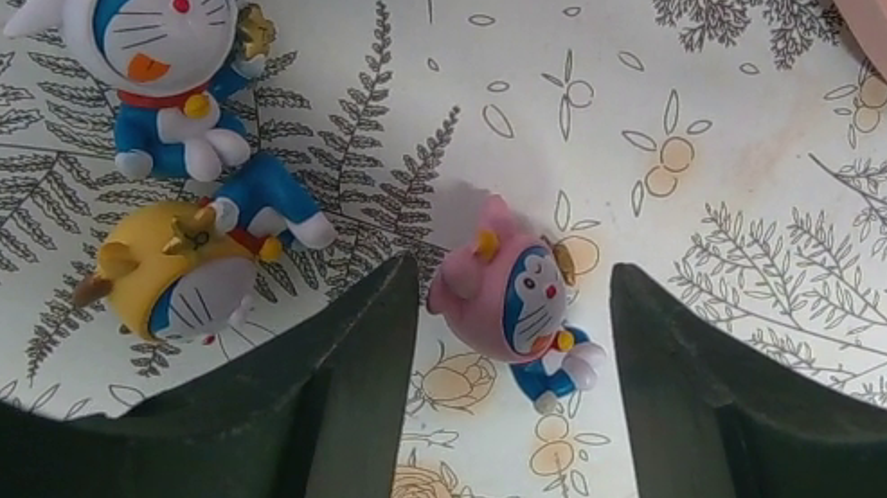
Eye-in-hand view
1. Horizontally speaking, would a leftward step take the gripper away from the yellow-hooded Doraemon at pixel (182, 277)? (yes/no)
No
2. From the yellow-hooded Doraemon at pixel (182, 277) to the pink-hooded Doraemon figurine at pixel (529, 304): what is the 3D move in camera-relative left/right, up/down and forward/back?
64 mm to the right / 8 mm down / 20 mm forward
